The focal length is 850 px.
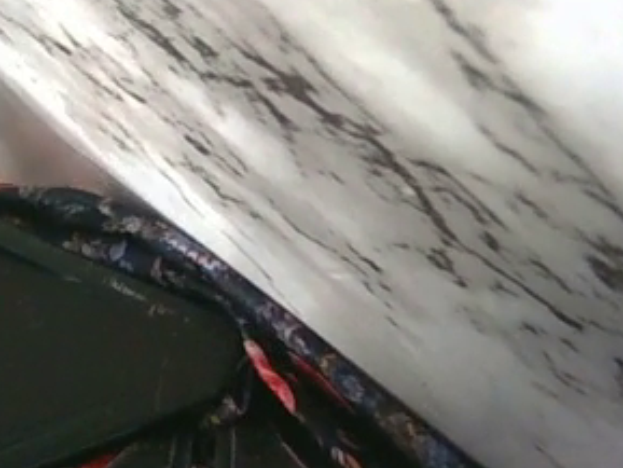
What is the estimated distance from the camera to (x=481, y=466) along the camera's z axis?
102mm

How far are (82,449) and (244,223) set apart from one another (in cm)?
3.7

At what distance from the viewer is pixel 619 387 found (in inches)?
2.64

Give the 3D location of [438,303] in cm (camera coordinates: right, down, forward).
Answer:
(1.1, 0.6, 7.7)

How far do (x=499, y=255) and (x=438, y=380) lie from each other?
0.097ft

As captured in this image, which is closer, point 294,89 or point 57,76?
point 294,89

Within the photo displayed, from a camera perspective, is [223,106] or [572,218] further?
[223,106]

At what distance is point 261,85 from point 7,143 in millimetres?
85

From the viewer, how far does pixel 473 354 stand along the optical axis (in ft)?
0.264

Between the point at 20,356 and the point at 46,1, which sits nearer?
the point at 46,1

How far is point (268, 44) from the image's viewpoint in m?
0.064

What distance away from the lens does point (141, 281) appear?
115 mm

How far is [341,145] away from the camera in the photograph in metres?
0.068

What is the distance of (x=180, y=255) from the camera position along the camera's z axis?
0.371 ft

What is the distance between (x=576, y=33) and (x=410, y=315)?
4.3cm

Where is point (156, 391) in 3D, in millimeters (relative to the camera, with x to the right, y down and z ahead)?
(-20, 21, 109)

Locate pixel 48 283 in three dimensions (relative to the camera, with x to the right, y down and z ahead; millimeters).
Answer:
(-36, 7, 112)

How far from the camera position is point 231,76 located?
7.1cm

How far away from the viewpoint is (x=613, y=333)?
2.46 inches

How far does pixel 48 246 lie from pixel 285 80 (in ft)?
0.193

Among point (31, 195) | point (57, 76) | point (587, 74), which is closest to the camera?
point (587, 74)

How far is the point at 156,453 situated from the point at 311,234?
3.8cm

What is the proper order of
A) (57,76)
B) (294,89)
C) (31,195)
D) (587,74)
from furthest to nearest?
(31,195)
(57,76)
(294,89)
(587,74)
